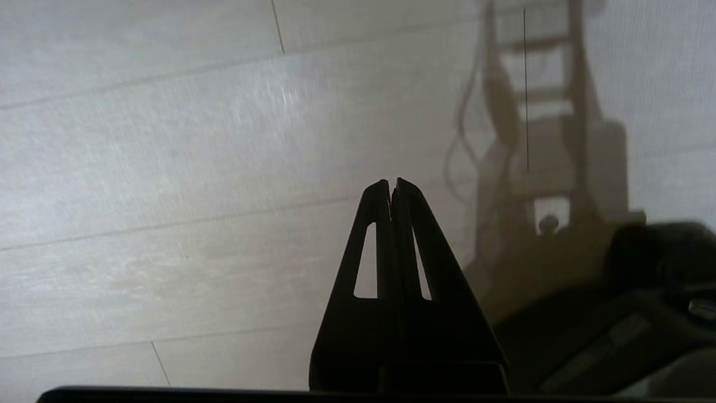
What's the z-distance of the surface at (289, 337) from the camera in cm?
57.3 centimetres
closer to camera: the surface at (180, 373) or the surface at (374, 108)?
the surface at (374, 108)
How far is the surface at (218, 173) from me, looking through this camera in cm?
49.6 centimetres
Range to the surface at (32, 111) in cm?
48.1 centimetres
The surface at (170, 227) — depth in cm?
52.5 centimetres
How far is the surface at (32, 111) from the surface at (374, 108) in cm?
45.8 centimetres
